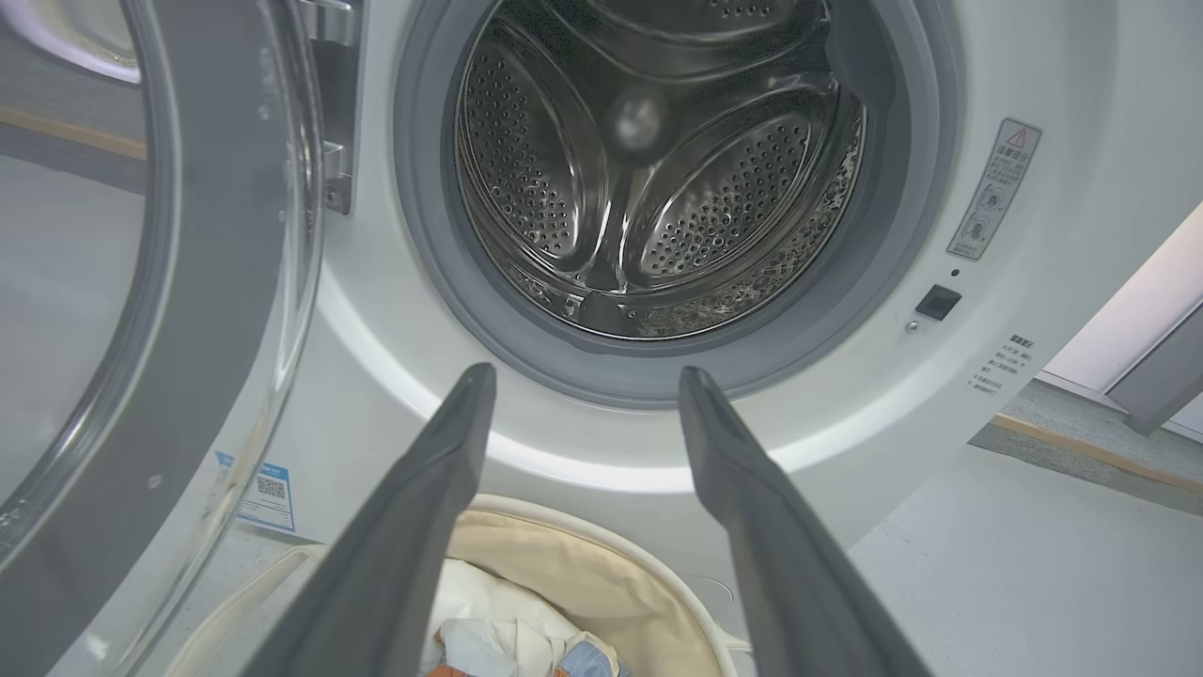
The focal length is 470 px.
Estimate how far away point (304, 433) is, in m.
0.379
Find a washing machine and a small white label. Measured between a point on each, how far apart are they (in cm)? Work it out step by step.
Washing machine: pixel (908, 224), depth ≈ 27.4 cm
Small white label: pixel (1017, 139), depth ≈ 24.7 cm
Gap in the image plane ≈ 6.4 cm
Depth gap = 27.4 - 24.7 = 2.7 cm
Distance = √(gap in the image plane² + depth gap²) = √(6.4² + 2.7²) = 6.9 cm
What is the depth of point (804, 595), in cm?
6.0
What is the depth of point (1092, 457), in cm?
115.5
